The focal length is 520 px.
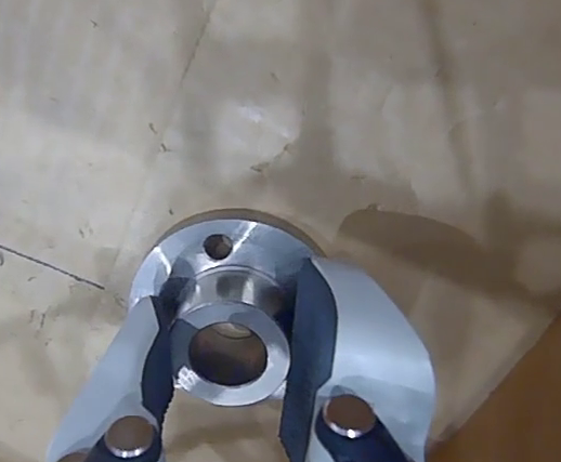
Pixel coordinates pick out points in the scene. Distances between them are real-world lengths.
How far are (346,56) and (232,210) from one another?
4.6cm

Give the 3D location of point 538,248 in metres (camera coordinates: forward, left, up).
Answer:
(0.141, -0.069, -0.005)

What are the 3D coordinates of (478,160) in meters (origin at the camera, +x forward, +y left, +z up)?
(0.132, -0.049, 0.017)

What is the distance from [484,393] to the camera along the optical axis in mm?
161

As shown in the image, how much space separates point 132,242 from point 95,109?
35 mm

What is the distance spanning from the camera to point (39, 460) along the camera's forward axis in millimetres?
170

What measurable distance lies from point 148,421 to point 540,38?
11.6 cm

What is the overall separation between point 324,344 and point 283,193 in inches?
1.88

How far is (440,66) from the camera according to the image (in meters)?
0.124

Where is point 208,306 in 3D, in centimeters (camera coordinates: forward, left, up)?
(12.7, 1.8, -1.9)

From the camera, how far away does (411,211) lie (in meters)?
0.137

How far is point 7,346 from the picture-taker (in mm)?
150

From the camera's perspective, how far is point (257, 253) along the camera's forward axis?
136 millimetres

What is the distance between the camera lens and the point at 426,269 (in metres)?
0.143

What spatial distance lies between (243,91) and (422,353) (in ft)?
0.234

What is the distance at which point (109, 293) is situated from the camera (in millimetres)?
143

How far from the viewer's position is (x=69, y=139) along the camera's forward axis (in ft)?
0.414

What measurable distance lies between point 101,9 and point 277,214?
0.063 meters
